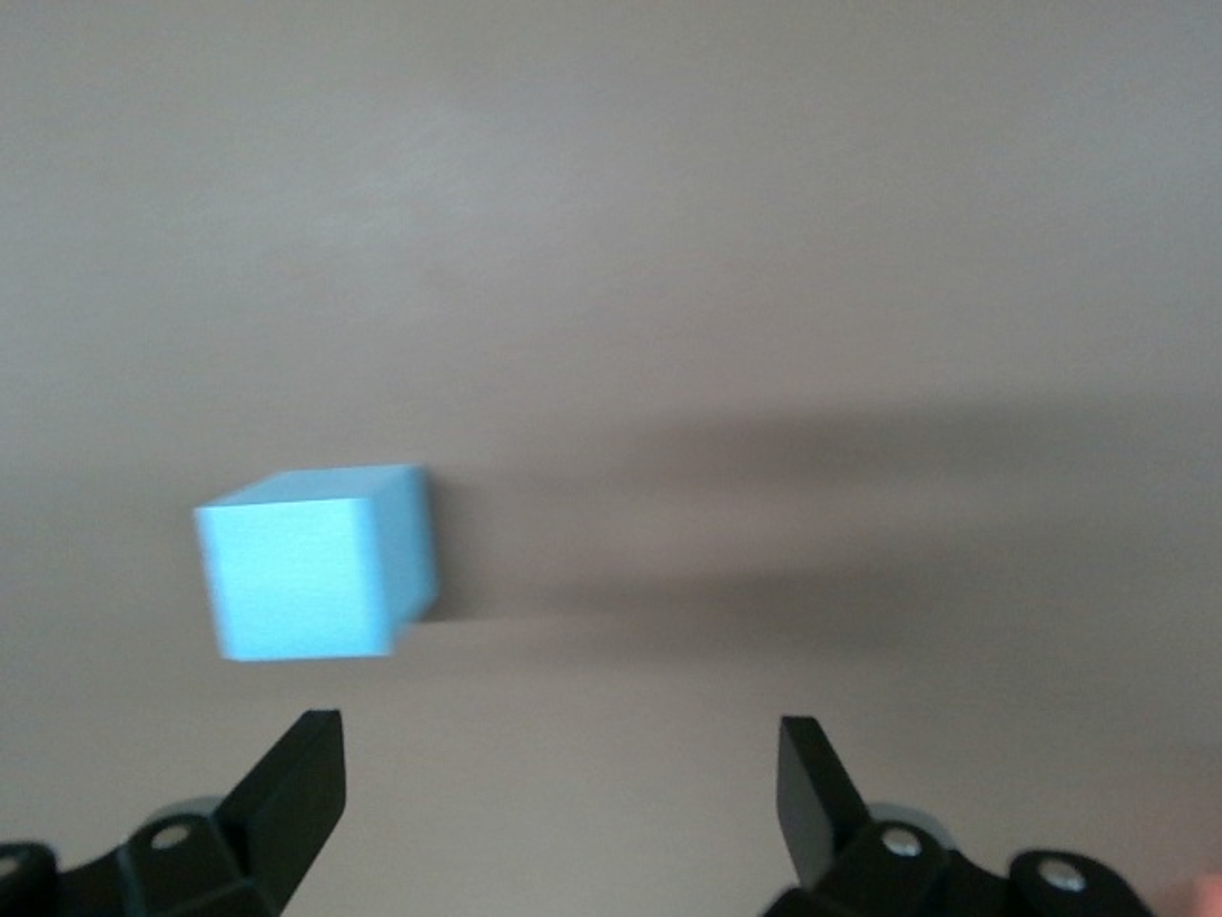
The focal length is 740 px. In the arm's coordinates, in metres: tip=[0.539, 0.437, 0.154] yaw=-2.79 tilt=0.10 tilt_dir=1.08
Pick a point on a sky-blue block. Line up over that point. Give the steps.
Sky-blue block: pixel (319, 568)
Going straight down, the gripper lands at: (612, 535)
Error right in the image ≈ -0.100 m
Error up in the image ≈ 0.005 m (as if seen from straight overhead; perspective puts the point's pixel below the landing spot)
Image right, in the arm's axes = (cos(yaw), sin(yaw)) = (cos(-2.79), sin(-2.79)) = (-0.939, -0.344)
Image up, in the arm's axes = (-sin(yaw), cos(yaw)) = (0.344, -0.939)
Move = error right · image right + error up · image up = -0.100 · (-0.939, -0.344) + 0.005 · (0.344, -0.939) = (0.096, 0.030) m
Goal = tip + move = (0.539, 0.437) + (0.096, 0.030) = (0.635, 0.467) m
Distance to move = √(0.096² + 0.030²) = 0.101 m
Lined up already (within 0.02 m)? 0.101 ≥ 0.02, so no
